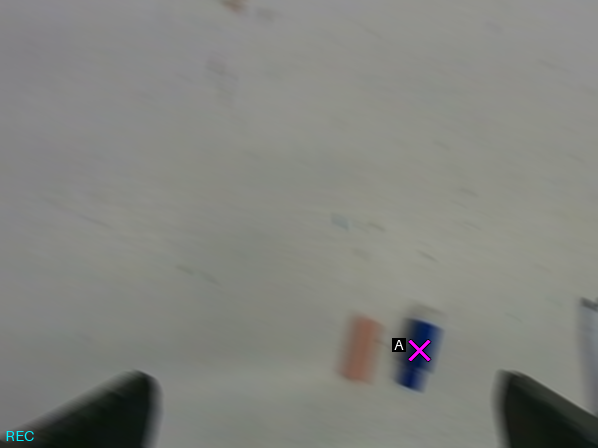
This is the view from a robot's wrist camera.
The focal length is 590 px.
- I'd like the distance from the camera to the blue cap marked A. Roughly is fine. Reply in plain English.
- About 11 inches from the camera.
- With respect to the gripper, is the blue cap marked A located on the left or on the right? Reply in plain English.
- The blue cap marked A? right.
